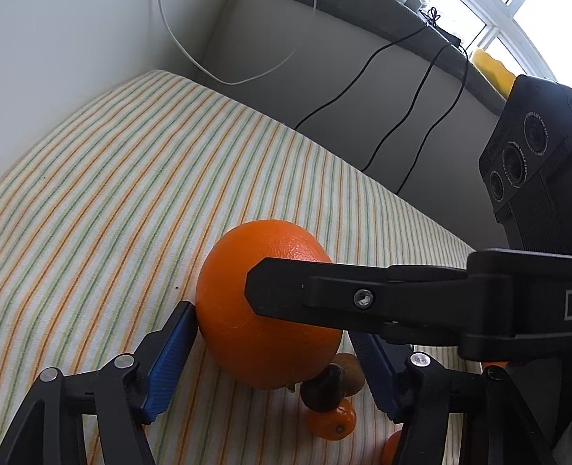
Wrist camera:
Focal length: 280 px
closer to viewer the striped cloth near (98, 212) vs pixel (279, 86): striped cloth near (98, 212)
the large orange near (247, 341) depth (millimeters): 96
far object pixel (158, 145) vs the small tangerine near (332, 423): pixel (158, 145)
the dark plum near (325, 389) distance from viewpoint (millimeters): 111
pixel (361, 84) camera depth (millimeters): 355
